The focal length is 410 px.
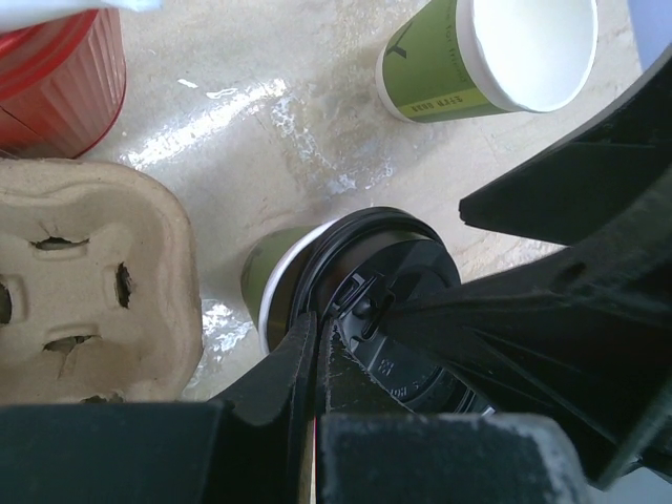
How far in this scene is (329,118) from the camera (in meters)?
0.273

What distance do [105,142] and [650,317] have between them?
0.802 ft

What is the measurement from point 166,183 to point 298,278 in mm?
126

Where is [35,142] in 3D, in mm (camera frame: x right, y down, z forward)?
(-111, -41, 146)

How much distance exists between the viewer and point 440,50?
21.1cm

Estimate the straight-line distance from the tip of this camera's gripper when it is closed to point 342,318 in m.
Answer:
0.009

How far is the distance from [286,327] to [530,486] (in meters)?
0.127

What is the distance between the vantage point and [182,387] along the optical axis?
0.550 feet

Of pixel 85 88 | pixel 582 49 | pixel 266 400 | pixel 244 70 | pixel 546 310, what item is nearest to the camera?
pixel 266 400

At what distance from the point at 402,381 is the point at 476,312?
0.067 metres

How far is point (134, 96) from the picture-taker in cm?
22.1

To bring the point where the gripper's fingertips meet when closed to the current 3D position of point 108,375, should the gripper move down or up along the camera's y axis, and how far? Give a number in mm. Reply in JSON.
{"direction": "down", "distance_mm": 25}

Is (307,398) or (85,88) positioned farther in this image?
(85,88)

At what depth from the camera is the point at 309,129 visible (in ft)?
0.879

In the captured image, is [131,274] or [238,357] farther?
[238,357]

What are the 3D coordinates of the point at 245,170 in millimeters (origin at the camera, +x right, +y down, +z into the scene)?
(-60, -52, 252)

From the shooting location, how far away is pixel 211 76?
0.780 feet

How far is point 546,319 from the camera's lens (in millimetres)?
105

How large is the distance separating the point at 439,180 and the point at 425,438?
1.003ft

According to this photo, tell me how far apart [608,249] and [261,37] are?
0.774 feet

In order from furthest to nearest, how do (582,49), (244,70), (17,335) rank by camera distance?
(244,70), (582,49), (17,335)

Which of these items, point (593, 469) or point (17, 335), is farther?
point (17, 335)

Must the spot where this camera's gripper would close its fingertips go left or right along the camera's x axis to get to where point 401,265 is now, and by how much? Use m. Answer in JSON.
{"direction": "right", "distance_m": 0.031}

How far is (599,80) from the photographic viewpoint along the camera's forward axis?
1.298 ft

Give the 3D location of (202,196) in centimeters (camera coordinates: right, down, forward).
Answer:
(-8.4, -3.5, 24.2)

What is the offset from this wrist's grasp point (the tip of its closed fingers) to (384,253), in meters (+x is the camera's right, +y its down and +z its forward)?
(0.024, -0.025, 0.004)

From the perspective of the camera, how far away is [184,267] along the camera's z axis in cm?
16.5
